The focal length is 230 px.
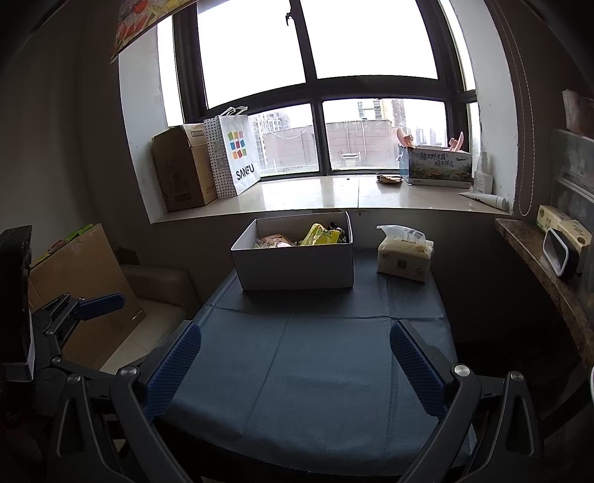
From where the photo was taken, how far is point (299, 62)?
2.880 feet

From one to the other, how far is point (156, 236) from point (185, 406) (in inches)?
34.57

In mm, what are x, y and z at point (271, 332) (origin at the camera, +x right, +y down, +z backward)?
(-44, 155, -453)

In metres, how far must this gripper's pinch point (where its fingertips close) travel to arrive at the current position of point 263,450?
0.27

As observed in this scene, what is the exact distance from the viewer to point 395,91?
2.676ft

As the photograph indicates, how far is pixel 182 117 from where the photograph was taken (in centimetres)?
109.5

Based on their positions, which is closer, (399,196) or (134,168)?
(399,196)

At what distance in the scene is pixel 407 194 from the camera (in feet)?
2.37

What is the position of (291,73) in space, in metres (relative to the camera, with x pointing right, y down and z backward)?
(-0.004, -0.974, -0.927)

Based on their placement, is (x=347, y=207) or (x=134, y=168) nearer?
(x=347, y=207)

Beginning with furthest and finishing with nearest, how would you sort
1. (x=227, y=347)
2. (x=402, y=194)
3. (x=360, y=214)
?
(x=402, y=194) → (x=360, y=214) → (x=227, y=347)

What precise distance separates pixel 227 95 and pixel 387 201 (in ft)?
3.66

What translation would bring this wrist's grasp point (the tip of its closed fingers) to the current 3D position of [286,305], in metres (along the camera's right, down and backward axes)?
(-0.014, 0.076, -0.391)

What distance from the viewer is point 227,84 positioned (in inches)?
40.73

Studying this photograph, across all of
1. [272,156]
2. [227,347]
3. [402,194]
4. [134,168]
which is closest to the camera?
[227,347]

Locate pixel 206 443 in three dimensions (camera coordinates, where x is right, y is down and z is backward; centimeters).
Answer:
(-13.6, 29.7, -25.4)

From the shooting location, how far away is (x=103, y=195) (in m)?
0.95

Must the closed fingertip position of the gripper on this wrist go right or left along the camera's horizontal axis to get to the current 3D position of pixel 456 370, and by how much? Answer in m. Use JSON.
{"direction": "right", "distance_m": 0.061}

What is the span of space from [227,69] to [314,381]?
1525mm

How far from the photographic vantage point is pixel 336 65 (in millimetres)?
835

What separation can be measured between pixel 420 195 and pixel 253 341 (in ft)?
2.32

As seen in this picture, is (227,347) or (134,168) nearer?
(227,347)

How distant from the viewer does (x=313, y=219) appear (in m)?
0.68

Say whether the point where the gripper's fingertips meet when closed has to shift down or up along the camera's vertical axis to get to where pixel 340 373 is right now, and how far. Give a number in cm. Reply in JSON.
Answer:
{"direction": "down", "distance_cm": 16.0}

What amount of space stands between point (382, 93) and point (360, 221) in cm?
75.2

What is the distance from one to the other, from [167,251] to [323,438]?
3.344 feet

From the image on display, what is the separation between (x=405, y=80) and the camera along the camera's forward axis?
761mm
